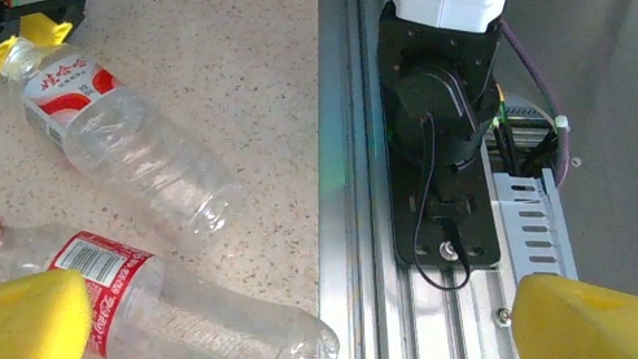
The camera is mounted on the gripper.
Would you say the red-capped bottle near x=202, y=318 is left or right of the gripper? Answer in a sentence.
To bring the tool in line with the red-capped bottle near x=202, y=318, nudge it left.
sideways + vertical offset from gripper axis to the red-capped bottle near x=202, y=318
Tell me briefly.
Shift 5.3 cm to the left and 15.3 cm down.
